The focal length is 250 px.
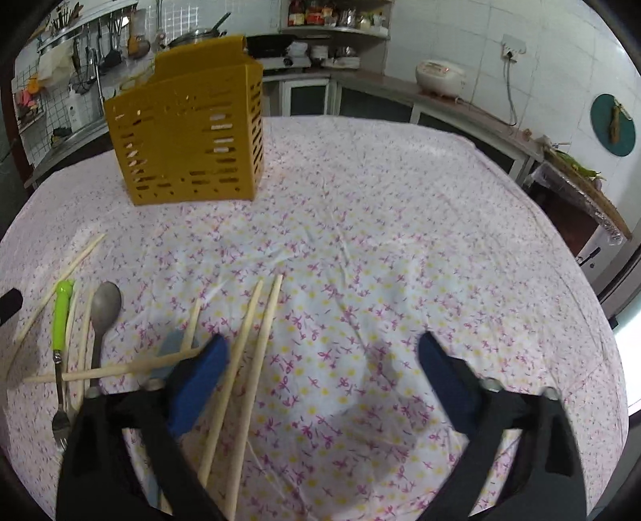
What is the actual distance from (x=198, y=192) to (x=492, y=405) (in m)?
0.270

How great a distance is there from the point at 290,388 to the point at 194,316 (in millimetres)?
79

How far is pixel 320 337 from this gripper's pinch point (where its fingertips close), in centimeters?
2.1

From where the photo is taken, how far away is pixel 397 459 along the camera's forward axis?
0.099 meters

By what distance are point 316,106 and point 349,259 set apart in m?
1.307

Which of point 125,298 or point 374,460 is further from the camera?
point 125,298

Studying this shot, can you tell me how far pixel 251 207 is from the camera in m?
0.225

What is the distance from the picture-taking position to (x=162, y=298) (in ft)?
0.501

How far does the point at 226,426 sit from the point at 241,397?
20mm

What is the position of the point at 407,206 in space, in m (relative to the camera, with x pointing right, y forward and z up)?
(0.090, 0.243, 0.060)

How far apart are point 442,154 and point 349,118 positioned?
0.615 ft

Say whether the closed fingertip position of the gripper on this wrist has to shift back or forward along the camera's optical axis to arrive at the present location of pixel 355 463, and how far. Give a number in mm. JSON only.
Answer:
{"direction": "back", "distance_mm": 31}

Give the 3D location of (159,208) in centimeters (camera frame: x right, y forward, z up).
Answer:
(-17.2, 21.6, 5.8)

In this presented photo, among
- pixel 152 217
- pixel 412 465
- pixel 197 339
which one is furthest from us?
pixel 152 217

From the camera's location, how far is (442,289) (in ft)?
0.583

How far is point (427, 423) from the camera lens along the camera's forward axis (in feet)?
0.370

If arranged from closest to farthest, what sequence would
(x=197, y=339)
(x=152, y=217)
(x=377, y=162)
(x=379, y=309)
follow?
(x=197, y=339) < (x=379, y=309) < (x=152, y=217) < (x=377, y=162)

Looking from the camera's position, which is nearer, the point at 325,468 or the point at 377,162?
the point at 325,468

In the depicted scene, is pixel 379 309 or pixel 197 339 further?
pixel 379 309

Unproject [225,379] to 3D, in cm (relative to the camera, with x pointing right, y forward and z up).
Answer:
(-5.6, 12.4, -6.7)

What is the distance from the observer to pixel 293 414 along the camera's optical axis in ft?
0.381

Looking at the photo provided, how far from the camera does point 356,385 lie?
0.129 m

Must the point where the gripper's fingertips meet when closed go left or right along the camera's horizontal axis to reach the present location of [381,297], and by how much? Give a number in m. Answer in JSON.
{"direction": "right", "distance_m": 0.042}

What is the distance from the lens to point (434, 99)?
790mm

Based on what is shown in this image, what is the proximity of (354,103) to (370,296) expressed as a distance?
130.6cm

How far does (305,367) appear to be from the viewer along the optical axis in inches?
5.30

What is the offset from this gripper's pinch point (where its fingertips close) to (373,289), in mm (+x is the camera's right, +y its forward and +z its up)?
(36, 45, 18)
